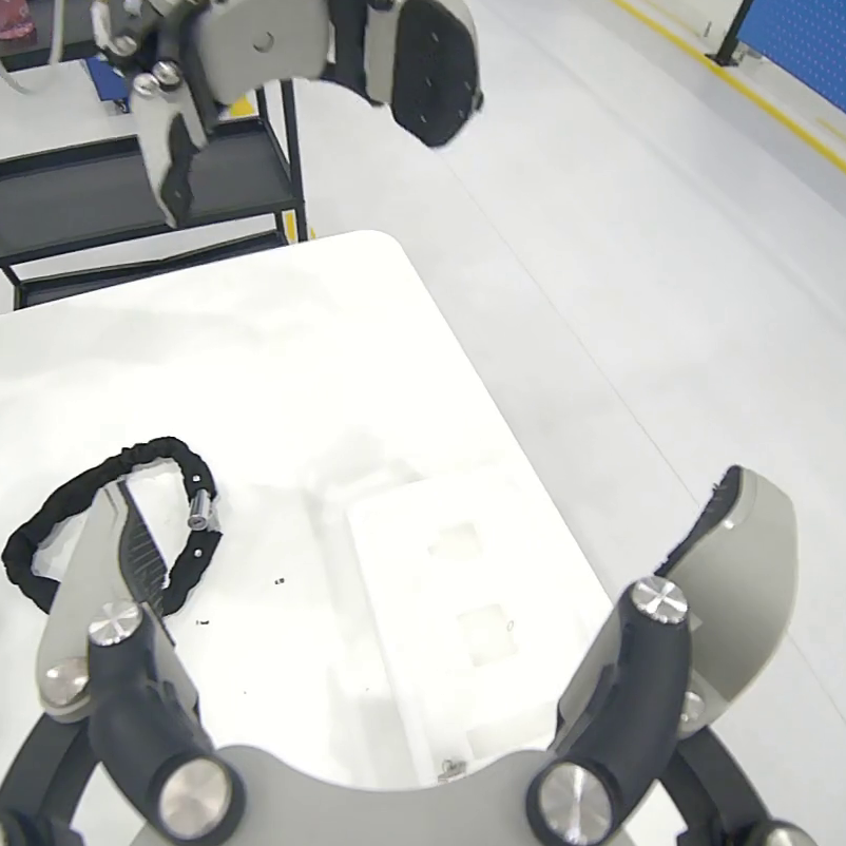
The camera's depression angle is 59°.
